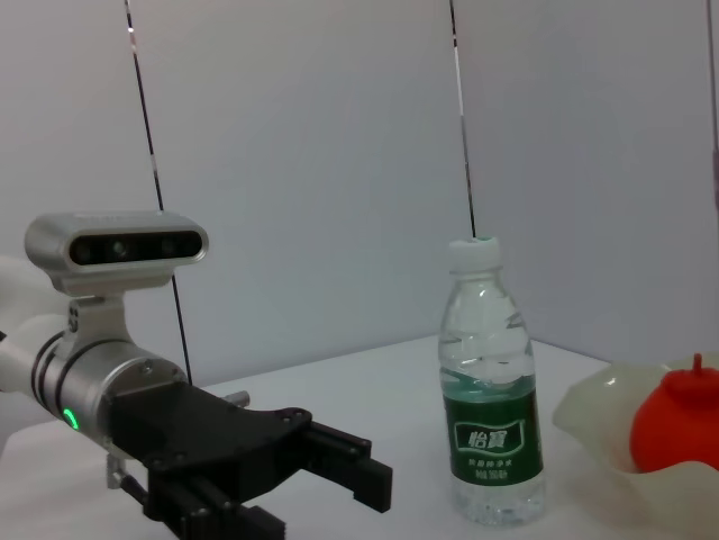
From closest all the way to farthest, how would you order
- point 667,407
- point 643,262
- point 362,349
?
point 667,407
point 643,262
point 362,349

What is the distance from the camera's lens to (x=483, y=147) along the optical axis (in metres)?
0.88

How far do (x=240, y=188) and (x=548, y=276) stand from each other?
1.259 ft

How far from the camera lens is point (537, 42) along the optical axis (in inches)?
29.16

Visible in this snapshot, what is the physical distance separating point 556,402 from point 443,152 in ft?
1.32

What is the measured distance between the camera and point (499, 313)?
42.1 cm

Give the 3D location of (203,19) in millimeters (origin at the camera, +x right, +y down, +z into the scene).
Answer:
(-188, -290, 791)

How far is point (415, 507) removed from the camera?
1.530 feet

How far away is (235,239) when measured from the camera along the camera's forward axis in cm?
83.5

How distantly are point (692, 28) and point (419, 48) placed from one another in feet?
1.28

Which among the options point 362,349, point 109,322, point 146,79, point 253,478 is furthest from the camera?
point 362,349

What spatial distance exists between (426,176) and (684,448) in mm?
551

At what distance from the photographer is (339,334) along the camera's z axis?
2.936 ft

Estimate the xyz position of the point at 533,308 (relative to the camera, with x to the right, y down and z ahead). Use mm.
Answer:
(206, 46, 848)

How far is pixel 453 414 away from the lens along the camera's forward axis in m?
0.43

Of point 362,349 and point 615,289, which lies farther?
point 362,349

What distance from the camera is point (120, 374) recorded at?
0.35 metres

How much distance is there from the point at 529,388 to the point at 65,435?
509 mm

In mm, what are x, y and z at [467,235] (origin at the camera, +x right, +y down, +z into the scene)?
(139, -50, 940)

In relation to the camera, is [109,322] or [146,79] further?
[146,79]

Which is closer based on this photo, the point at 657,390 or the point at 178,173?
the point at 657,390

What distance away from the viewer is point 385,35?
86.6cm

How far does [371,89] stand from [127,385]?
1.994 ft
